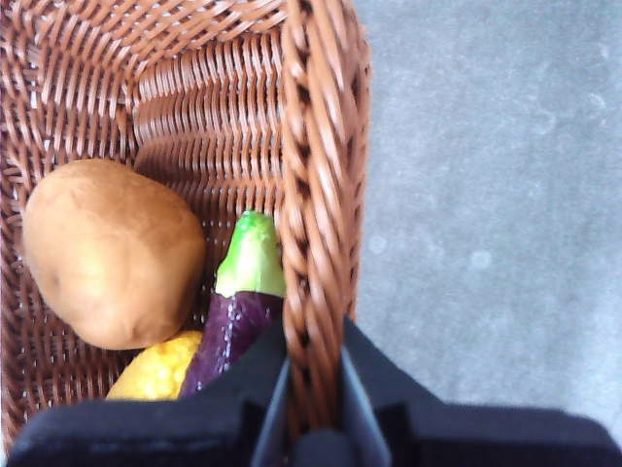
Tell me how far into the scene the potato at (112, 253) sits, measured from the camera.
approximately 16.4 cm

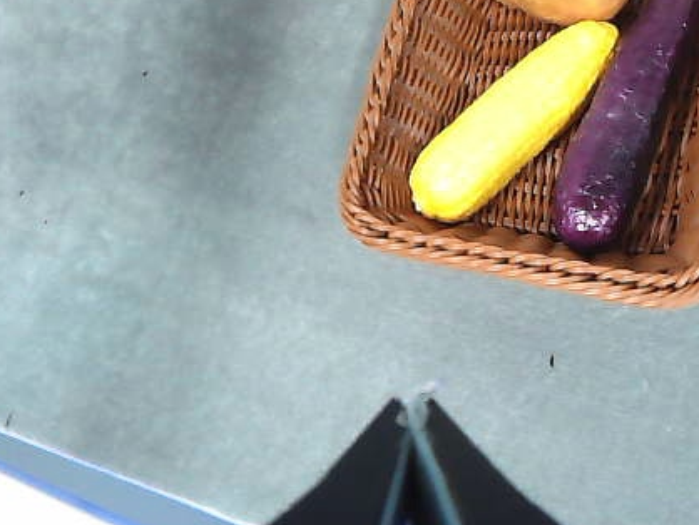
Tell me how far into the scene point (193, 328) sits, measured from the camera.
approximately 46.7 cm

